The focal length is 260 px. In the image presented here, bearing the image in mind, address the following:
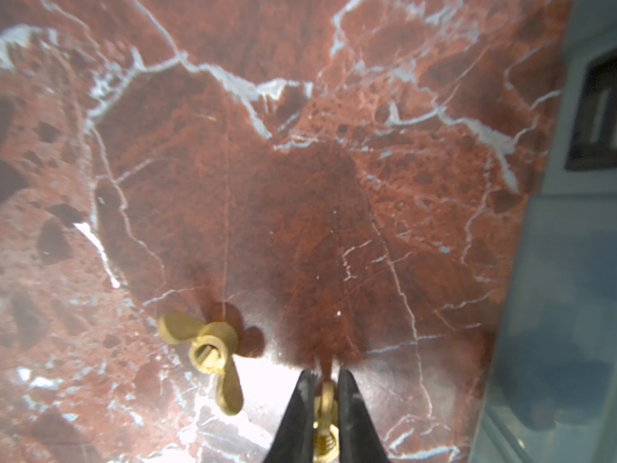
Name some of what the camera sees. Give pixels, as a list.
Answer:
- gold nut (324,436)

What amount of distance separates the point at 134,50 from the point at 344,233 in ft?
0.306

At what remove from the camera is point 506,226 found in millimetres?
89

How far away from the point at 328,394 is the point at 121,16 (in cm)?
14.5

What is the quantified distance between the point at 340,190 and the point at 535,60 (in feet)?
0.243

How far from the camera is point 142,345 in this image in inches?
4.32

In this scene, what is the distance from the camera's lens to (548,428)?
65 millimetres

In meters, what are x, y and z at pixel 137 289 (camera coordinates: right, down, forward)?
(-0.066, 0.021, 0.106)

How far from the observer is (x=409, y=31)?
0.084 metres

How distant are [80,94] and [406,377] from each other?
0.155 metres

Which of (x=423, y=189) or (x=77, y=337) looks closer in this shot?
(x=423, y=189)

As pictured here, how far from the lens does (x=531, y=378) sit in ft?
0.242

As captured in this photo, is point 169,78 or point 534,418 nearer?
point 534,418

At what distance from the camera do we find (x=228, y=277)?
0.102 metres

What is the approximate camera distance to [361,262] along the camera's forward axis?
3.79 inches

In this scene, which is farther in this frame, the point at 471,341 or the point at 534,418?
the point at 471,341

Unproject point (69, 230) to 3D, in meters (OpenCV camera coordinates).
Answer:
(-0.091, 0.000, 0.106)

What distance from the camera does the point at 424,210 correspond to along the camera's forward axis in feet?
0.300
